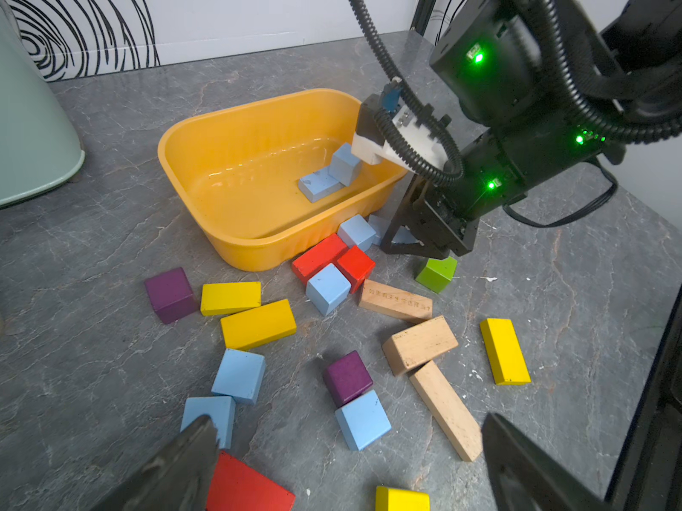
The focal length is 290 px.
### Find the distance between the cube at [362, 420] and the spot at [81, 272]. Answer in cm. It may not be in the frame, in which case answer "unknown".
approximately 27.1 cm

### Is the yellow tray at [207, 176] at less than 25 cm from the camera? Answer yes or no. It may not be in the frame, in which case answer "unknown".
no

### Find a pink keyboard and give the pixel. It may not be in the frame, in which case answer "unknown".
unknown

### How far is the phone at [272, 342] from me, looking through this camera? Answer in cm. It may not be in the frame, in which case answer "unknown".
unknown

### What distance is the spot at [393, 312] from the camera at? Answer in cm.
approximately 28.8 cm

